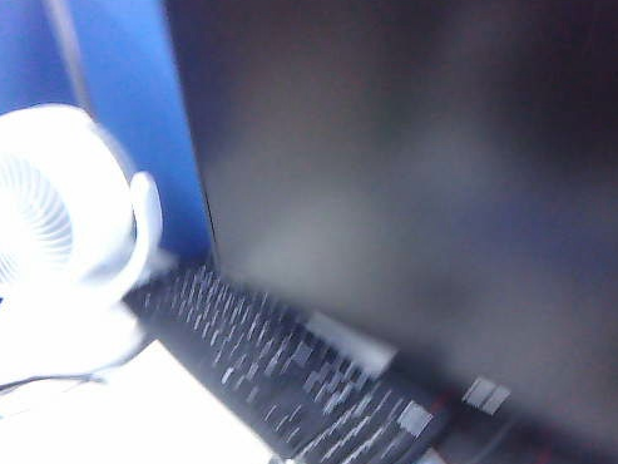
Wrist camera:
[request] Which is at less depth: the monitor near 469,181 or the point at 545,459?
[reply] monitor near 469,181
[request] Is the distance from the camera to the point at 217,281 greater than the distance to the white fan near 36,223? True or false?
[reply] true
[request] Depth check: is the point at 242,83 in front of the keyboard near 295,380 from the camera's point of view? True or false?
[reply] true
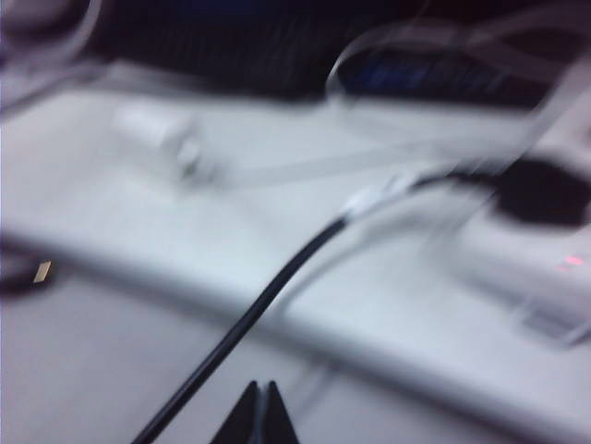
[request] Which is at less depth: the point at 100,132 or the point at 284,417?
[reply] point at 284,417
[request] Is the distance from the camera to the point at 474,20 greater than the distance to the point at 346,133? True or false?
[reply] true
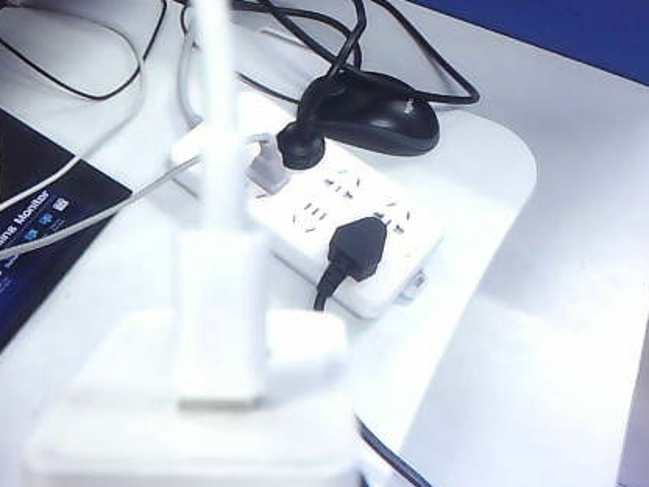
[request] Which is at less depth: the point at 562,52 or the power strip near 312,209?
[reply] power strip near 312,209
